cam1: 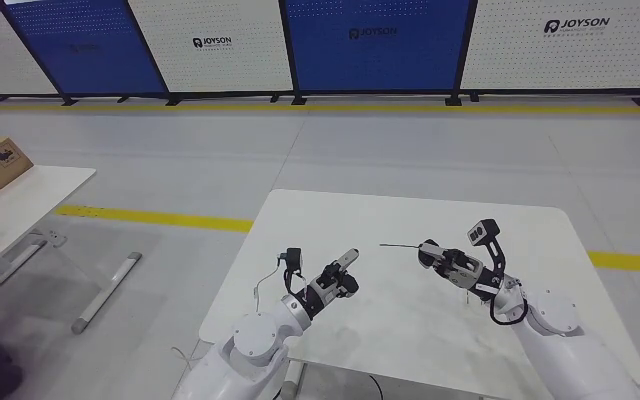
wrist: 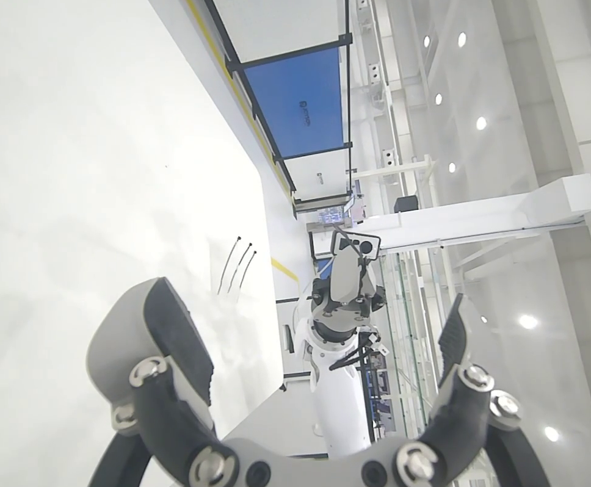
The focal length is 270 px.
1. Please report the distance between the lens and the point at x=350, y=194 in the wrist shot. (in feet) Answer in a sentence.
In camera coordinates, the point at x=350, y=194 in the wrist shot has a depth of 10.5 feet.
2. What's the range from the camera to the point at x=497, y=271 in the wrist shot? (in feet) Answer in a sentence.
The point at x=497, y=271 in the wrist shot is at a depth of 11.4 feet.
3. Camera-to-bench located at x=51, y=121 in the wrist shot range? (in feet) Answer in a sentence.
The bench located at x=51, y=121 in the wrist shot sits 0.7 feet from the camera.
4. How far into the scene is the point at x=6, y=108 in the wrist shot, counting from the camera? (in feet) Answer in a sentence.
The camera sees the point at x=6, y=108 in the wrist shot at a depth of 0.6 feet.
